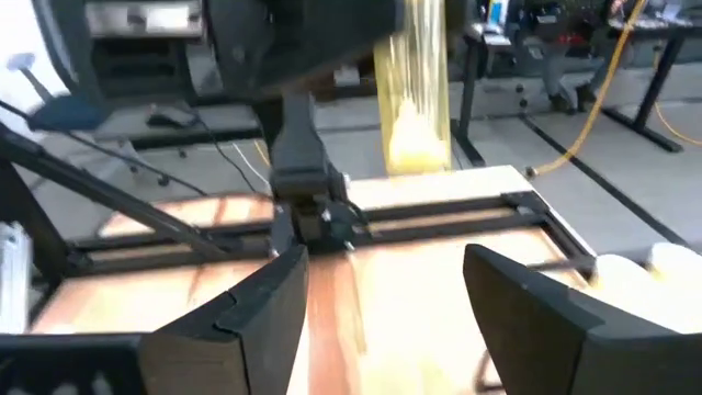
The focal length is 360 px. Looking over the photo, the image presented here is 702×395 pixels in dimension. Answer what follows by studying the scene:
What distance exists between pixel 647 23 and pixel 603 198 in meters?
1.030

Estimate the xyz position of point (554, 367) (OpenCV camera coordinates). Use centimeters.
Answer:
(3.6, 3.2, 6.6)

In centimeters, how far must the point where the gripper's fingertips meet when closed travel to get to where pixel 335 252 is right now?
43.1

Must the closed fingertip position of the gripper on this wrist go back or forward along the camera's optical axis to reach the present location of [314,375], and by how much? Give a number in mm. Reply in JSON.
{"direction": "forward", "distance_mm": 272}

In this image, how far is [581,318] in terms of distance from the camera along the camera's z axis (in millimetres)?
63

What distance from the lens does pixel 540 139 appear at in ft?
8.663

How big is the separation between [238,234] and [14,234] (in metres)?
0.269

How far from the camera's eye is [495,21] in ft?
7.369

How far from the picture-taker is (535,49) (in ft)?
6.684

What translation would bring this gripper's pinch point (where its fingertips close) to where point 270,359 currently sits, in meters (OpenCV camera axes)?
(-0.028, 0.014, -0.038)

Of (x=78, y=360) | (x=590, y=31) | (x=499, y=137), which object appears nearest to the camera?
(x=78, y=360)

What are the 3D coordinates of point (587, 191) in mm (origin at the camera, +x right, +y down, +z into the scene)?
(1349, -36, 2089)

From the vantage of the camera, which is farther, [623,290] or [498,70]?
[498,70]

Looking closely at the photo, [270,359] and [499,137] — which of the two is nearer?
[270,359]

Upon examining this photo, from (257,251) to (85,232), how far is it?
11.70 inches

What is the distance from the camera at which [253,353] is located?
0.063 m

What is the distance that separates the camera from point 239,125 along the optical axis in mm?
795

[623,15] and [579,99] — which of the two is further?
[579,99]

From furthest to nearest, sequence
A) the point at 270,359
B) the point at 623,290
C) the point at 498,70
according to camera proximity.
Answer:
the point at 498,70 → the point at 623,290 → the point at 270,359

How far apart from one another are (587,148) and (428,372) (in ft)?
8.794

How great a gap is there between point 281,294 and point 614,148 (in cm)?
304.5

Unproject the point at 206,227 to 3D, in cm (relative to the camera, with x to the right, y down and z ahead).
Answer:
(-23.9, 4.7, 55.9)

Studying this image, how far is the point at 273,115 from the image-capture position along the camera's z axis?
2.617ft

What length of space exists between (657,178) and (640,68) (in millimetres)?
1897

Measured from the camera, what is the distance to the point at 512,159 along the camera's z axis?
2430mm

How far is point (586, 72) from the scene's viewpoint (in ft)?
9.992

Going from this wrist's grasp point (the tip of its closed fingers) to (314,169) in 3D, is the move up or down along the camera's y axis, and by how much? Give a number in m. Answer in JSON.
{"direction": "up", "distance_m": 0.054}
